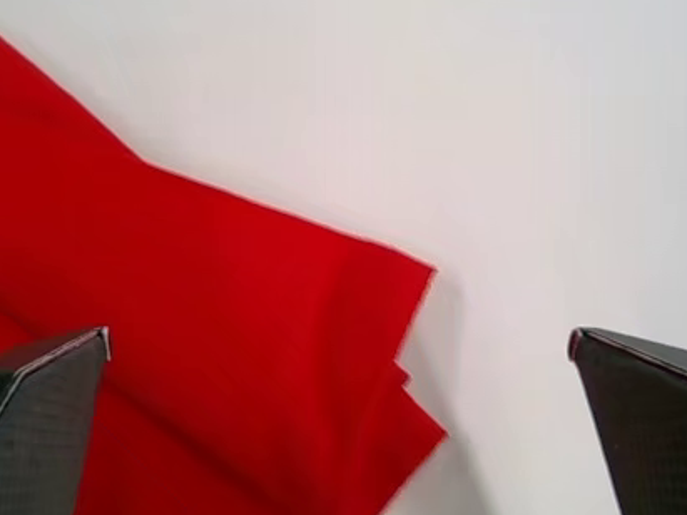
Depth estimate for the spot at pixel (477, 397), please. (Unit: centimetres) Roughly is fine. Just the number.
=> 14
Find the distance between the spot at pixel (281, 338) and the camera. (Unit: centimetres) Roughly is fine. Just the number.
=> 14
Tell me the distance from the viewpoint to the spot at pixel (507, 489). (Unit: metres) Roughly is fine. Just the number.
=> 0.13
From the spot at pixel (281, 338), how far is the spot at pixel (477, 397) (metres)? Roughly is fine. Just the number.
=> 0.04
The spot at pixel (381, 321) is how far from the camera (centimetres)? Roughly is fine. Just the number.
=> 15
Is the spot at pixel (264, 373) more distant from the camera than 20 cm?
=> no
